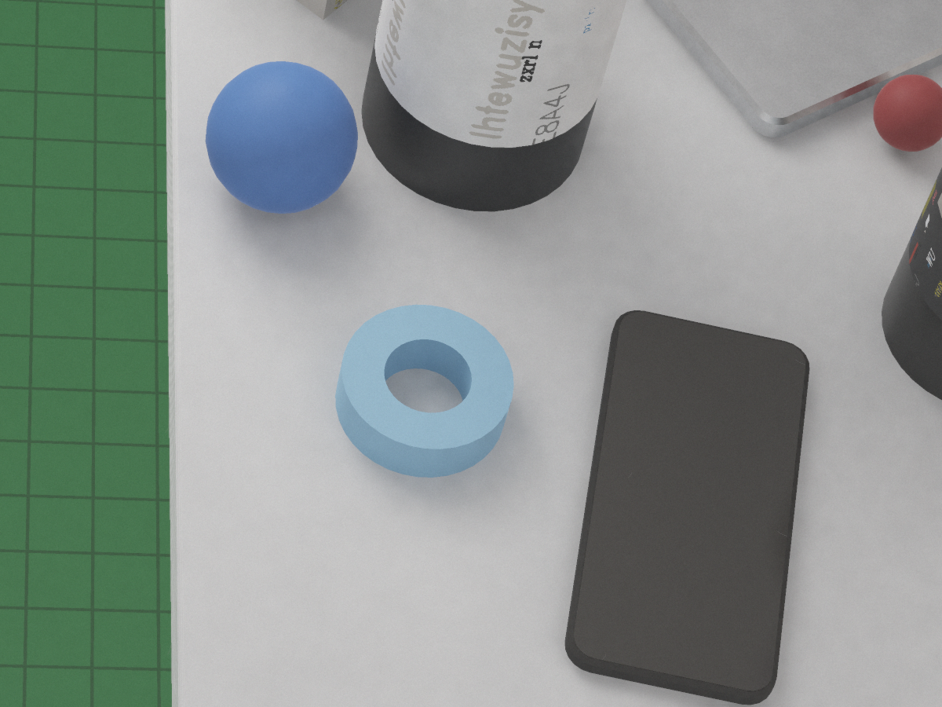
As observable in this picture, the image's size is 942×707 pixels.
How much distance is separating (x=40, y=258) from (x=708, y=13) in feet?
3.256

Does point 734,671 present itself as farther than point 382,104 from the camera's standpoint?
No

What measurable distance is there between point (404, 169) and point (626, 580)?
192 millimetres

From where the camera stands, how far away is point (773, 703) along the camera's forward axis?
1.152 metres

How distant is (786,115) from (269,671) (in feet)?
1.064

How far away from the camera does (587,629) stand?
1147 millimetres

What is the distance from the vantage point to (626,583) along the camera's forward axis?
116.1 cm

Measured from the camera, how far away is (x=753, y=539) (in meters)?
1.180

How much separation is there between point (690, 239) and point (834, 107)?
9.1 centimetres

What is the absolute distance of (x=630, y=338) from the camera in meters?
1.222

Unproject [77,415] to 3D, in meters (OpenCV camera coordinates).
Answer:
(-0.259, 0.041, 2.159)

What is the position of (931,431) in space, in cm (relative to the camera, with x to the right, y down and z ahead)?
(17.2, 2.9, 122.9)

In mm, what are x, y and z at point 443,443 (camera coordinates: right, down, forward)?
(-10, 32, 1169)

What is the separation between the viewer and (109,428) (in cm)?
215.7

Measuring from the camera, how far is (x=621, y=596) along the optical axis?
1157mm

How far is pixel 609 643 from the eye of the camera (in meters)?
1.146

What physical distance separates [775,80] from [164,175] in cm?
103.7

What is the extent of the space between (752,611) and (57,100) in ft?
4.057

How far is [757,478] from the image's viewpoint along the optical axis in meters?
1.195
